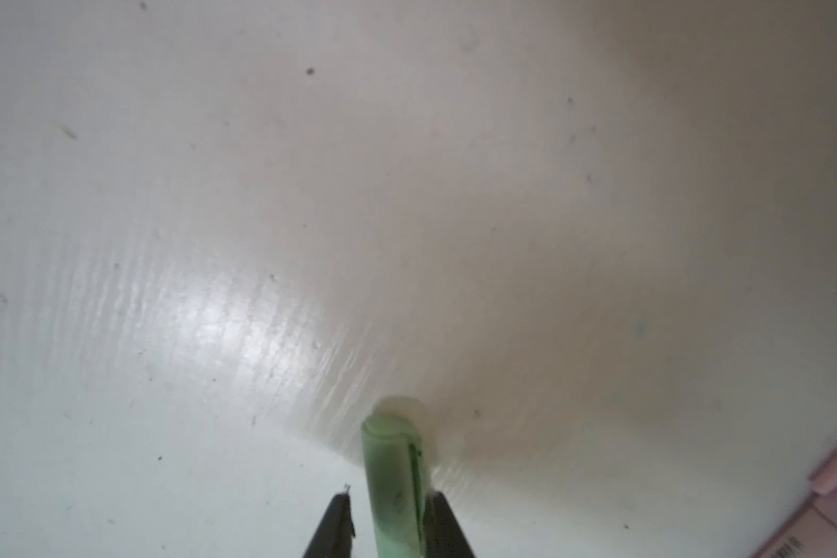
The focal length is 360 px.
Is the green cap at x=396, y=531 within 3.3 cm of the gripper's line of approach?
Yes.
